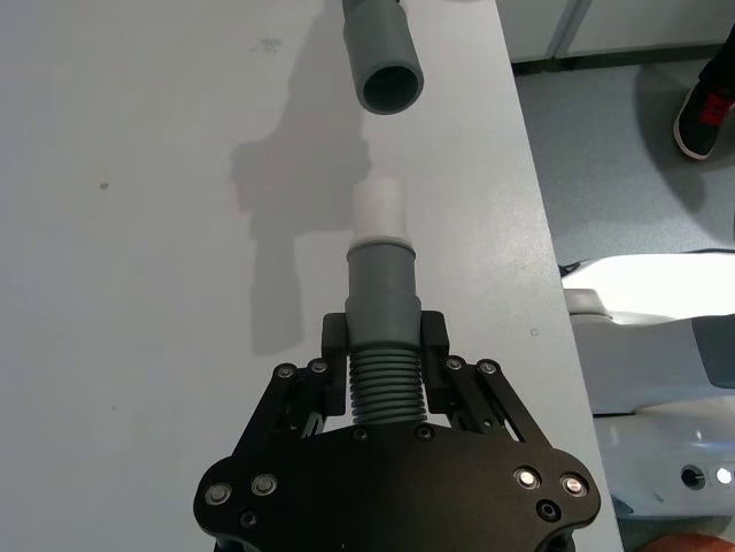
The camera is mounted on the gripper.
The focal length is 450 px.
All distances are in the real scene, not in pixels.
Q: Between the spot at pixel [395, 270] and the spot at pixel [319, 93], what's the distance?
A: around 239 mm
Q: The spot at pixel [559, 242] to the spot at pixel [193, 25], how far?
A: around 926 mm
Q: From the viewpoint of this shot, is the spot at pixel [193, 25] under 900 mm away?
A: yep
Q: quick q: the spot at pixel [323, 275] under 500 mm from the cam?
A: yep
